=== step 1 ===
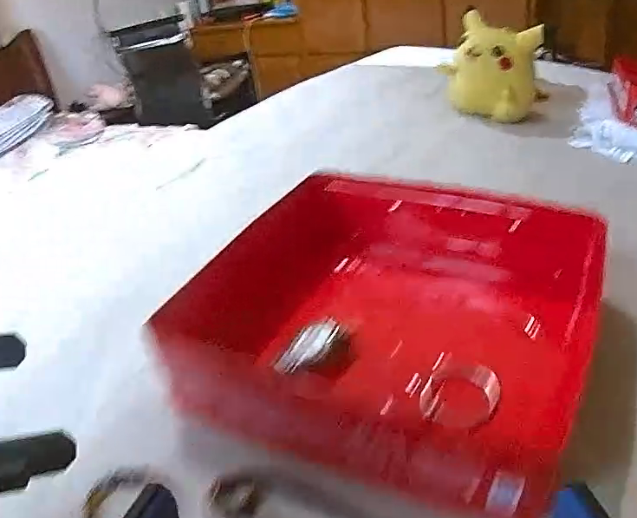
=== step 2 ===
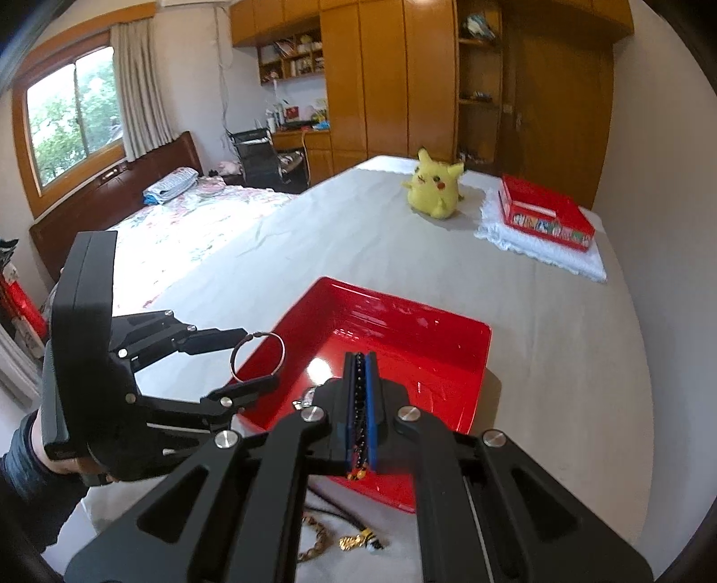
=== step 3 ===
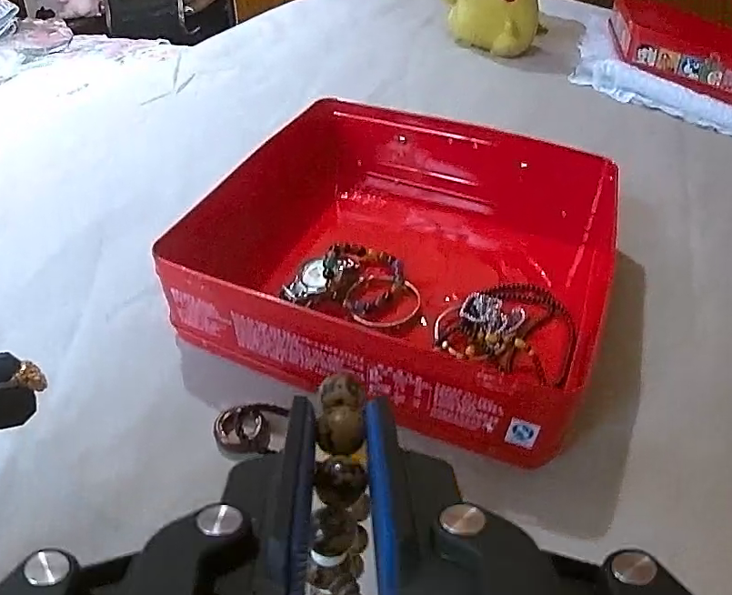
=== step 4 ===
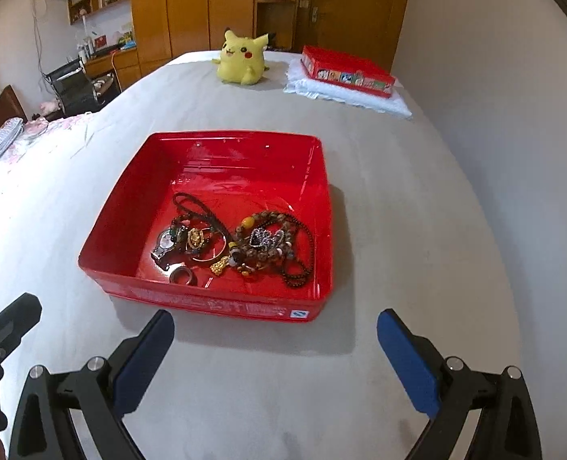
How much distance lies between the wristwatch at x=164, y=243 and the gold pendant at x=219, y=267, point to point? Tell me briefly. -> ~0.071 m
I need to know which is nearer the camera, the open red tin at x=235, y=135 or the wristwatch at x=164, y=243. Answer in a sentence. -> Pretty sure it's the wristwatch.
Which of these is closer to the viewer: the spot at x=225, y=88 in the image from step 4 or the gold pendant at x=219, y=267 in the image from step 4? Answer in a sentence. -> It's the gold pendant at x=219, y=267 in the image from step 4.
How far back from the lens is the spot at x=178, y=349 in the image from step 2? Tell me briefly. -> Roughly 0.170 m from the viewpoint.
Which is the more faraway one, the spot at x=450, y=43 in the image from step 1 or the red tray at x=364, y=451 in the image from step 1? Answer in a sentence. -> The spot at x=450, y=43 in the image from step 1 is further.
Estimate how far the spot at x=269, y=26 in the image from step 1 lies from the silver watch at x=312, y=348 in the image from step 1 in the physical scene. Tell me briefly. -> Roughly 2.501 m in a straight line.
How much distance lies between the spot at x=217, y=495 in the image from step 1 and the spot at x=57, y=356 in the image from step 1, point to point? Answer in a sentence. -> The distance is about 0.217 m.
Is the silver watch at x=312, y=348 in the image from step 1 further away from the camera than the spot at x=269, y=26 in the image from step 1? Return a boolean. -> False
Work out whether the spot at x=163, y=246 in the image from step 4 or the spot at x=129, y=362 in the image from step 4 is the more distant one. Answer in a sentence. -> I'd go with the spot at x=163, y=246 in the image from step 4.
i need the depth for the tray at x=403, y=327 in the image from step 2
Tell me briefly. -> Approximately 0.378 m.
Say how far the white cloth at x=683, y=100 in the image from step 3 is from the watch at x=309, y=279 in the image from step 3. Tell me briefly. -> Roughly 0.550 m.
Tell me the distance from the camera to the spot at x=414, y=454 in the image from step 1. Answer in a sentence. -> It's roughly 0.237 m from the lens.
